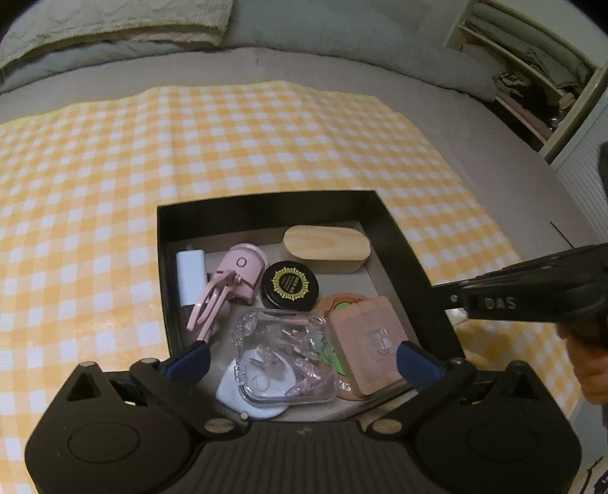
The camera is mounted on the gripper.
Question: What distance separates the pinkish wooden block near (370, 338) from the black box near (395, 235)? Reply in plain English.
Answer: Somewhere around 3.7 inches.

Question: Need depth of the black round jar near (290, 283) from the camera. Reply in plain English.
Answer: Looks like 9.3 inches.

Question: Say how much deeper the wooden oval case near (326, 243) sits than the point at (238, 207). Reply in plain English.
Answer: Roughly 1.5 inches.

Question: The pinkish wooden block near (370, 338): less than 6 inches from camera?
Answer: No

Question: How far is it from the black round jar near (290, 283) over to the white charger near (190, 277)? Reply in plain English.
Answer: I get 3.3 inches.

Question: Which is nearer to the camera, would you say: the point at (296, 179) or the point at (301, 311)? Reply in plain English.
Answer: I'd say the point at (301, 311).

